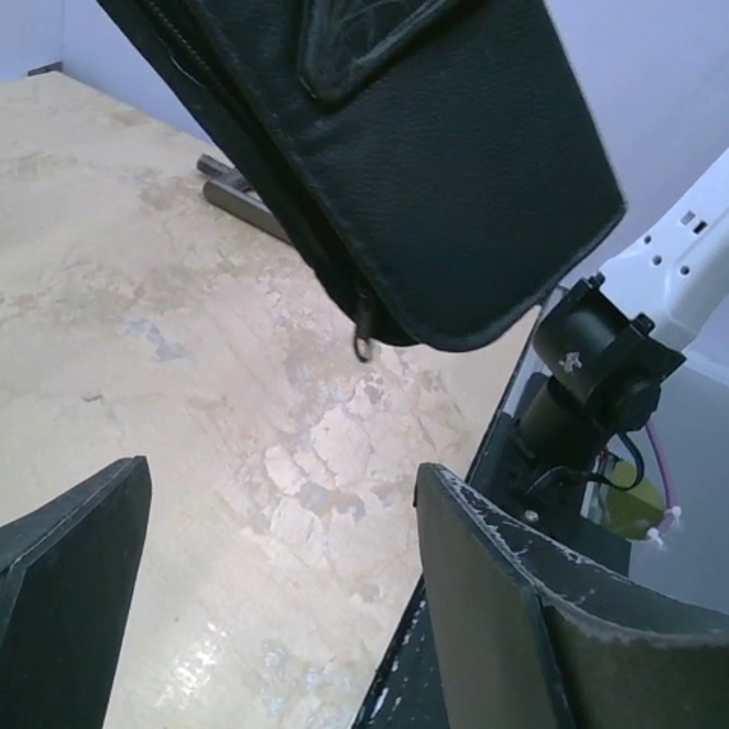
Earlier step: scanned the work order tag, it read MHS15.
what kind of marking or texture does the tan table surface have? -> worn, peeling patches
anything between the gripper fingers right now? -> No, the fingers are open with nothing between them.
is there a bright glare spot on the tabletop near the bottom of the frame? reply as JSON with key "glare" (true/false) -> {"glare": true}
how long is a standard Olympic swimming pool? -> 50 metres
How far are the pincers' tips from the case at (422, 152)? (Unit: cm) -> About 9.5cm.
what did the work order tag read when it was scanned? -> The work order tag read MHS15.
